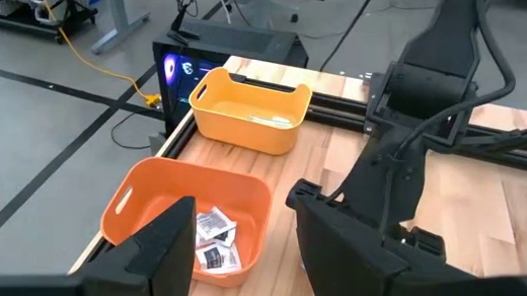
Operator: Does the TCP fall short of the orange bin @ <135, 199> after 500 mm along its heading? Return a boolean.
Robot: false
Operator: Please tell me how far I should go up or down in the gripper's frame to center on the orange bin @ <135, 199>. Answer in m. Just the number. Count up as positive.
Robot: -0.168
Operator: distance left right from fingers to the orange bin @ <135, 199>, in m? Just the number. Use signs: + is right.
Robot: -0.133
